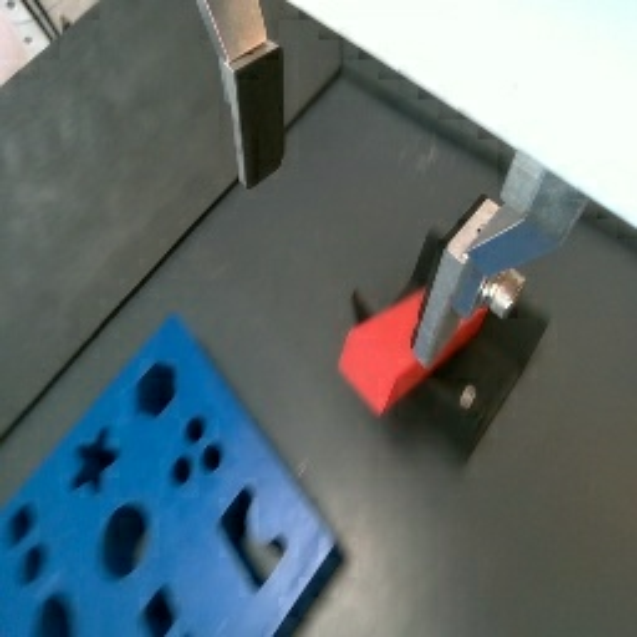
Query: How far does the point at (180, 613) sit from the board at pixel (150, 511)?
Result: approx. 6 centimetres
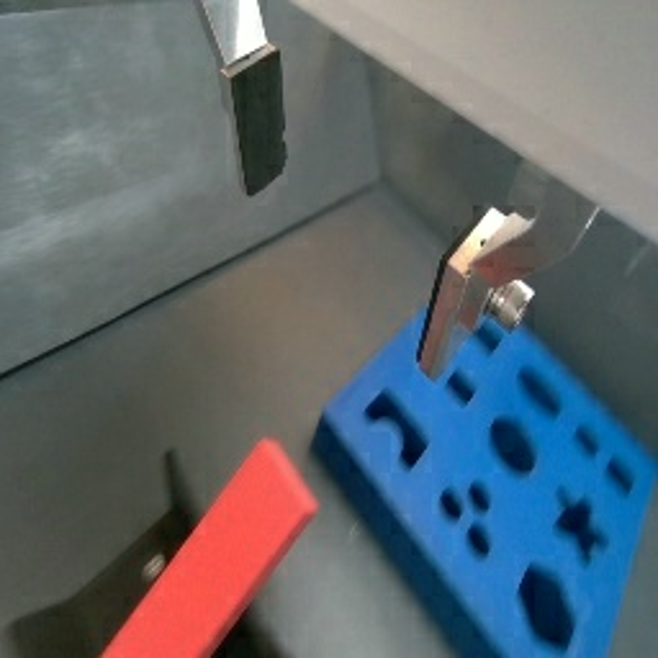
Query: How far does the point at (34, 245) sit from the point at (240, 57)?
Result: approx. 29 centimetres
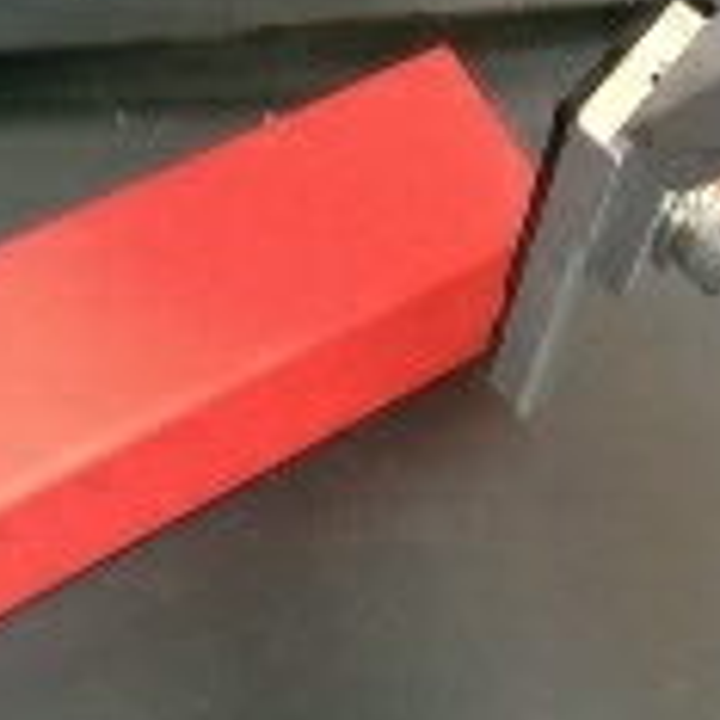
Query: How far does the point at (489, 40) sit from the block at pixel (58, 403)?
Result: approx. 13 centimetres
